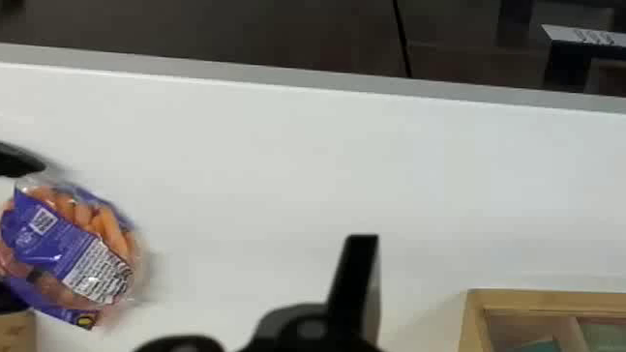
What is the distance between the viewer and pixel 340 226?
0.50 metres

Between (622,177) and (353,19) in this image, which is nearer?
(622,177)

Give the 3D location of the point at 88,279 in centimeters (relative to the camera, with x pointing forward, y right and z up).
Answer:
(47.6, -13.8, -6.6)

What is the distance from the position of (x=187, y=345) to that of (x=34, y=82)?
1.324 ft

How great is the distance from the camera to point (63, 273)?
474 millimetres

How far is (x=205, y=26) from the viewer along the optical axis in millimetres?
1118

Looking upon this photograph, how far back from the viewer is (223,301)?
0.53 metres

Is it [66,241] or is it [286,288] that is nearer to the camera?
[66,241]

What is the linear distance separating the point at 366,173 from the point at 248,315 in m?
0.14

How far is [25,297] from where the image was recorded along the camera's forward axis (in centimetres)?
48.3

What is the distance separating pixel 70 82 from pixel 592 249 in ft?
1.21

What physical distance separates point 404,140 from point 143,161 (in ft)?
0.56

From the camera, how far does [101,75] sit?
47.1 cm

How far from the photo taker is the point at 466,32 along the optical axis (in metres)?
1.13

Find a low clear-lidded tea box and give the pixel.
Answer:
[477,343]

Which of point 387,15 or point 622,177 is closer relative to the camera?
point 622,177

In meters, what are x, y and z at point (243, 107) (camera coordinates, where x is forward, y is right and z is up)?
(0.473, -0.043, 0.044)

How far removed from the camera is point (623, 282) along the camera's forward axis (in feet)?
1.66
